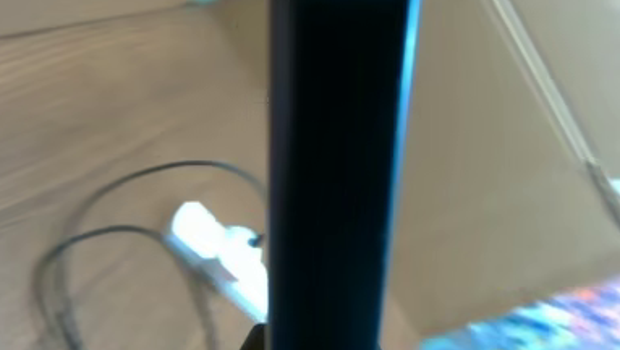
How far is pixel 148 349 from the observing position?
51.8 centimetres

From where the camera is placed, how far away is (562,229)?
96.3cm

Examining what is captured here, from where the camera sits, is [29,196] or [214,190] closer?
[29,196]

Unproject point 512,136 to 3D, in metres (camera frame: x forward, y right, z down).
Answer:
(0.924, 0.350, -0.066)

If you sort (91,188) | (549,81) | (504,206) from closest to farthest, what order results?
1. (91,188)
2. (549,81)
3. (504,206)

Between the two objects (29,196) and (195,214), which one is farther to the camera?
(195,214)

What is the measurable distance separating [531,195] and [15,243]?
825 mm

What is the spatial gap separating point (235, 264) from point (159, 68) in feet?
1.05

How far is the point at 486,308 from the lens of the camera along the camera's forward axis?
1.05 m

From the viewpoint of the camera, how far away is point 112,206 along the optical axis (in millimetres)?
561

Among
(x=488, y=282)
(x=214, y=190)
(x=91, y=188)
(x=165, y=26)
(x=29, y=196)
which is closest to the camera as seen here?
(x=29, y=196)

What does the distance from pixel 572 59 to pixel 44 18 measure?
0.77 meters

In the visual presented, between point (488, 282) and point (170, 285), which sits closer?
point (170, 285)

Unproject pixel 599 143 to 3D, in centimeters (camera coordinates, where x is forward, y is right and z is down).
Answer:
(89.5, 48.5, -5.3)

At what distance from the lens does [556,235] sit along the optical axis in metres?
0.97

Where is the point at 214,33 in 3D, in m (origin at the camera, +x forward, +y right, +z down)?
(0.944, -0.174, -0.257)

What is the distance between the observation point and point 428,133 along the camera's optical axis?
3.131 feet

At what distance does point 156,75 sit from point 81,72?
13.6 cm

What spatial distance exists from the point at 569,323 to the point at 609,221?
237mm

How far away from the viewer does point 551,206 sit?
3.126 ft

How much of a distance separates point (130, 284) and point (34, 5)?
0.987ft

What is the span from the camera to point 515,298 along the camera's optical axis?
1.03 meters

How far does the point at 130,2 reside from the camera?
2.275 feet
